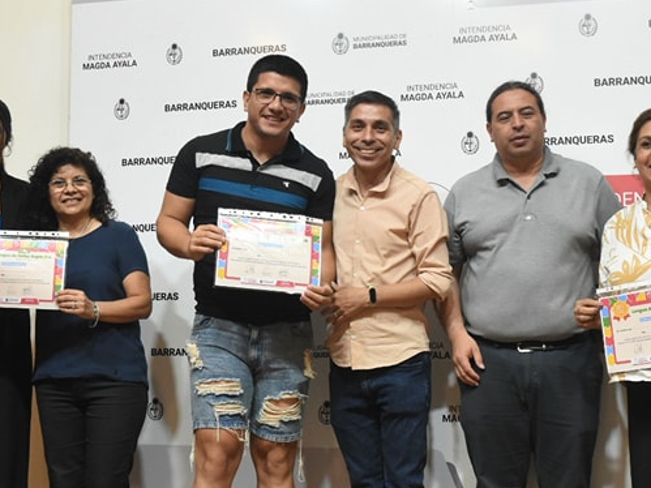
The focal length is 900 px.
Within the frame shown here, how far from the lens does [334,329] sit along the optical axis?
2.83 metres

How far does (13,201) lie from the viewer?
303 cm

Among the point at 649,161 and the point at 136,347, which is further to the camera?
the point at 136,347

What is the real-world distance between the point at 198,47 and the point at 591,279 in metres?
1.81

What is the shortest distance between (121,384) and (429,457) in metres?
1.11

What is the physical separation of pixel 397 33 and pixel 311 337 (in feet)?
4.11

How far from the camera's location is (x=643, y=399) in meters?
2.48

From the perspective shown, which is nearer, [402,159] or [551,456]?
[551,456]

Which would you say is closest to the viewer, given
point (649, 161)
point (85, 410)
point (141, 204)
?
point (649, 161)

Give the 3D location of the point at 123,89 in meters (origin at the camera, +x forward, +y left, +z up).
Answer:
(3.68, 0.81, 0.62)

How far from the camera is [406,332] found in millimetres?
2755

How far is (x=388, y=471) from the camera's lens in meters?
2.77

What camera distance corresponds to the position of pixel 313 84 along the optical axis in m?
3.47

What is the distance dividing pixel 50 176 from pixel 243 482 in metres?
1.30

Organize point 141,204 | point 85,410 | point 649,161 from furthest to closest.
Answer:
point 141,204 > point 85,410 > point 649,161

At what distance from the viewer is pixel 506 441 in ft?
8.91

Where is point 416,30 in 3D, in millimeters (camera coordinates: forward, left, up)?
(3405, -345, 800)

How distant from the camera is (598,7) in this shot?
327 cm

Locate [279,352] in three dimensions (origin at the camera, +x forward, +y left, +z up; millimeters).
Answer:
(2800, 141, -340)

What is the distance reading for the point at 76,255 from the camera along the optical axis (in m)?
2.98

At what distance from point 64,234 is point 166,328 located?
787mm

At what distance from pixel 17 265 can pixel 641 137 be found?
190 centimetres

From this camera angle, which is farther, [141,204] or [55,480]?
[141,204]
